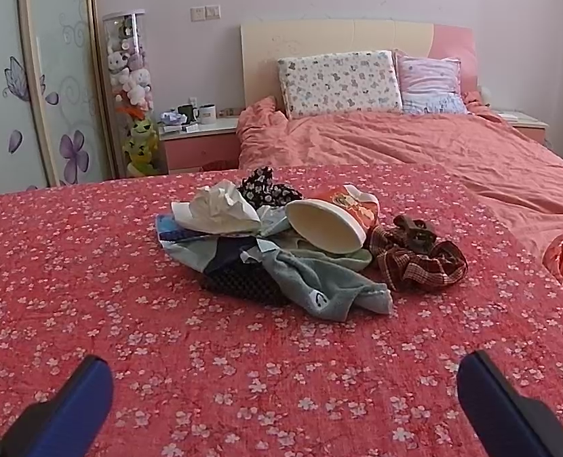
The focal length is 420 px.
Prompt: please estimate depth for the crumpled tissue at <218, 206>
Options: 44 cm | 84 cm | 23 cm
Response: 44 cm

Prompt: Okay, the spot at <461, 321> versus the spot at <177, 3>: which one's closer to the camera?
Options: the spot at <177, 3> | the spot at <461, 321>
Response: the spot at <461, 321>

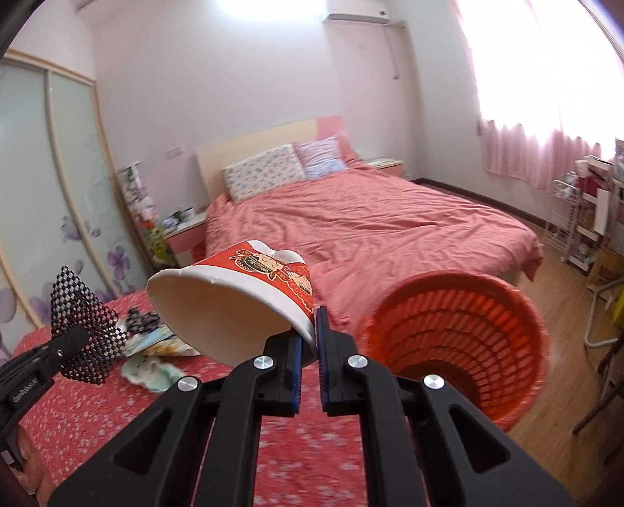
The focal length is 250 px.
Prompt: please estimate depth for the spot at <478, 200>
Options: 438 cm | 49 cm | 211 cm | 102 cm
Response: 211 cm

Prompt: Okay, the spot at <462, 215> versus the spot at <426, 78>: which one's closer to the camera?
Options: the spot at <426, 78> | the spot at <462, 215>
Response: the spot at <462, 215>

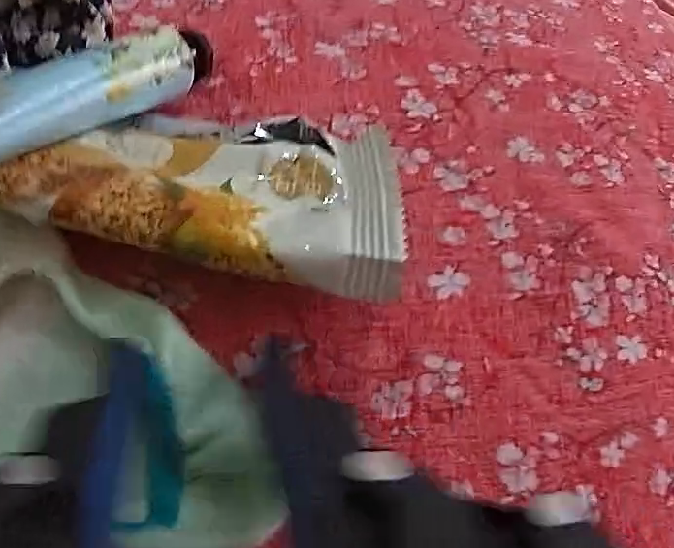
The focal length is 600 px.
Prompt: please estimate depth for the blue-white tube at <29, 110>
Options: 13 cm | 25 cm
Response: 13 cm

